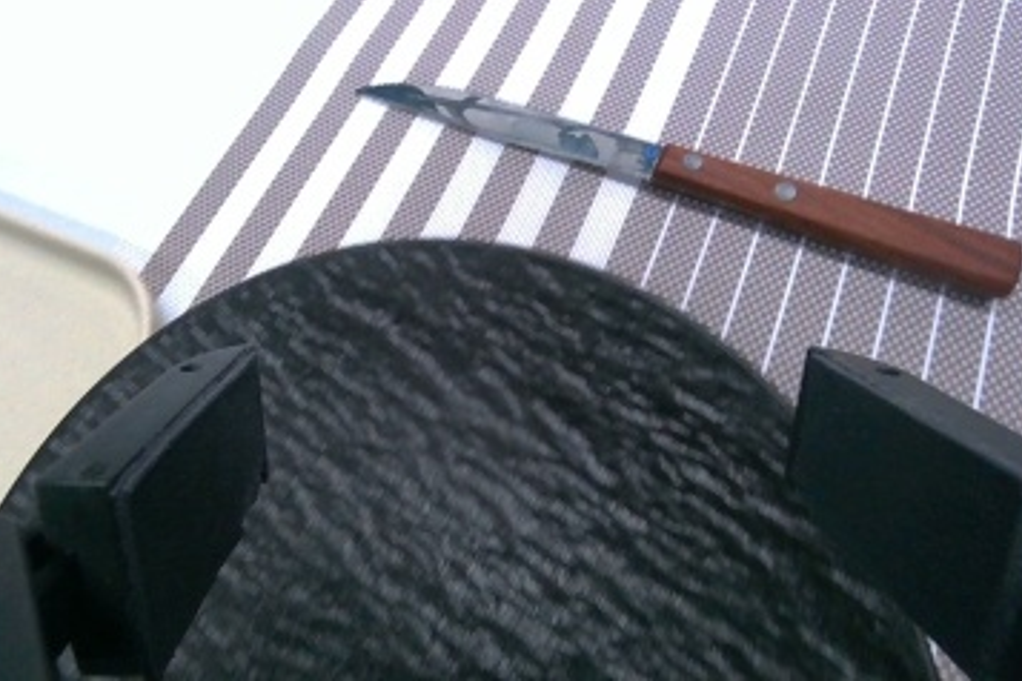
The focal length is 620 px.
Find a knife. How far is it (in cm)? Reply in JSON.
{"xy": [926, 244], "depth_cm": 16.8}
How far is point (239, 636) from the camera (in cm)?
14.2
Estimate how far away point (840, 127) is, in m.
0.197
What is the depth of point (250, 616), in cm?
14.3
